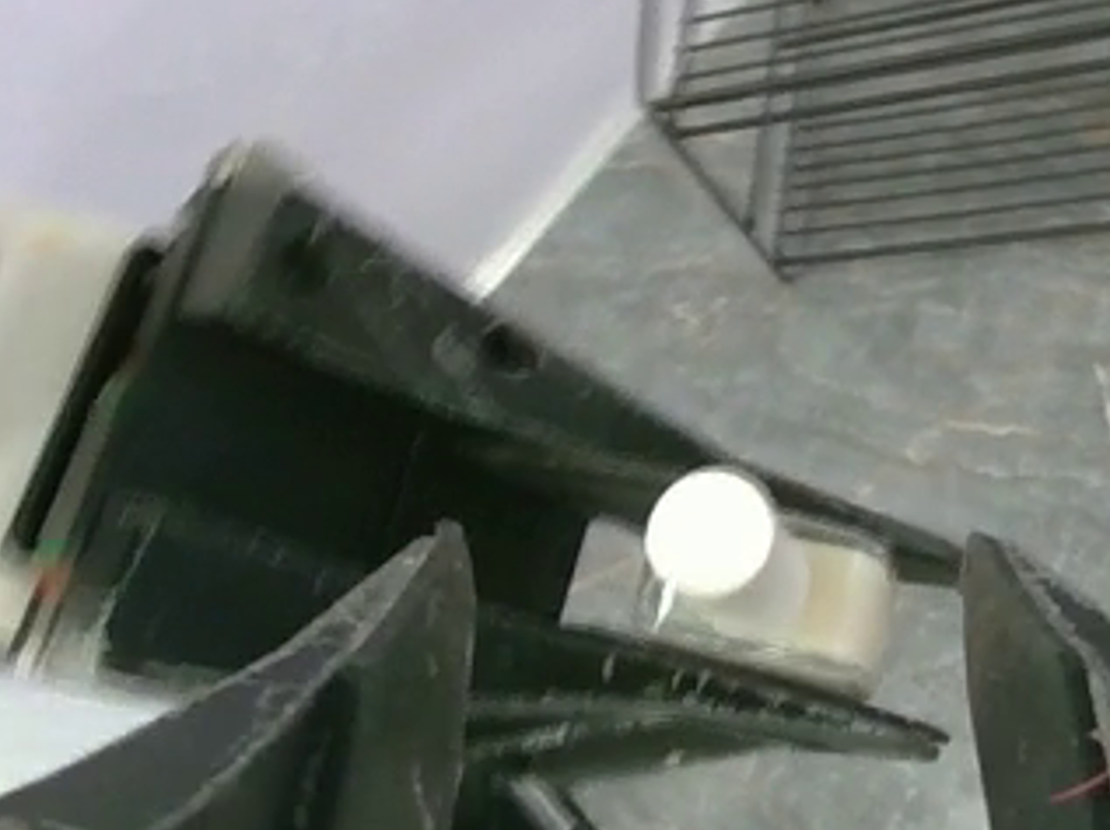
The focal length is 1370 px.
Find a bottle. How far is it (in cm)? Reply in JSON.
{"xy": [754, 583], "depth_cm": 17.0}
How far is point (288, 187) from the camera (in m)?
0.190
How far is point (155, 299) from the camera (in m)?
0.190
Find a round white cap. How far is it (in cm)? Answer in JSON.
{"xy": [716, 527], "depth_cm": 16.6}
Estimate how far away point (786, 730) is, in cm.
20.8
